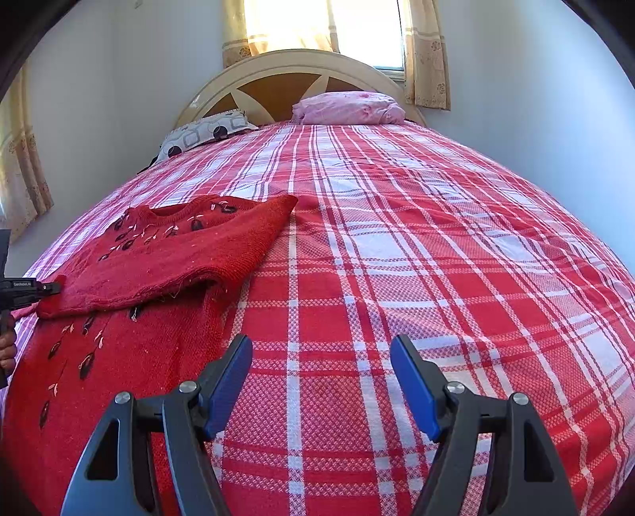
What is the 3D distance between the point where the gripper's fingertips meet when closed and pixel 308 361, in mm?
18

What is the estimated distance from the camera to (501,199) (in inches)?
12.41

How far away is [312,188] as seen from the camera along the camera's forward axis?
1.166 ft

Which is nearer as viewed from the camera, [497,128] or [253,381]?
[253,381]

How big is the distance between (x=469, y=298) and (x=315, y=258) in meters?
0.137

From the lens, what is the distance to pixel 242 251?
0.205 metres

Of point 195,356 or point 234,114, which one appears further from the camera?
point 234,114

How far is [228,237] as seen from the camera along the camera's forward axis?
0.223 meters

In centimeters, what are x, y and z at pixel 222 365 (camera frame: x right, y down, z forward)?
(-3.8, 3.6, 8.4)

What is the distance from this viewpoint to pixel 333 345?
142mm

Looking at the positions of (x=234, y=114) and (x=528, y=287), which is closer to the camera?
(x=528, y=287)

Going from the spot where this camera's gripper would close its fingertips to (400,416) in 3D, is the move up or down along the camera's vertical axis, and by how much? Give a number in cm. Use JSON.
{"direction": "down", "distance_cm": 3.5}

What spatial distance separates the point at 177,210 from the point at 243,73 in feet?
4.955

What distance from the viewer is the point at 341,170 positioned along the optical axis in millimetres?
419

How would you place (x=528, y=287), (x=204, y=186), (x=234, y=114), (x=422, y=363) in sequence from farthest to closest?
(x=234, y=114)
(x=204, y=186)
(x=528, y=287)
(x=422, y=363)

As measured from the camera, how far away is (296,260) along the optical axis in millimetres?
220

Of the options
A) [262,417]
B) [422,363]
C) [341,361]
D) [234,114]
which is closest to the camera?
[422,363]

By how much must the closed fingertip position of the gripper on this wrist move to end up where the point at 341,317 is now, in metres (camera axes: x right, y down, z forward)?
(0.014, -0.007, 0.030)

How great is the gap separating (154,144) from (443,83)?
2.136 m

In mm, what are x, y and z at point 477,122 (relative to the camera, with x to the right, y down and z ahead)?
(1128, -1075, 1214)

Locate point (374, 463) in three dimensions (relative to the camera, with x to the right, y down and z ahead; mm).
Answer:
(25, 87, 84)

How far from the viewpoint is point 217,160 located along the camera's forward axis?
0.660 metres

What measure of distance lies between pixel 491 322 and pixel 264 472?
0.169 meters

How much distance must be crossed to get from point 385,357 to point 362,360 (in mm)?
14

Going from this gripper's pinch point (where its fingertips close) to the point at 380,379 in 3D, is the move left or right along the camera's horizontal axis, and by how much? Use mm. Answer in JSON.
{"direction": "right", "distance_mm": 32}

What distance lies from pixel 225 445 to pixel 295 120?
1447 mm

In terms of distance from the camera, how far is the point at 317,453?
0.091 meters
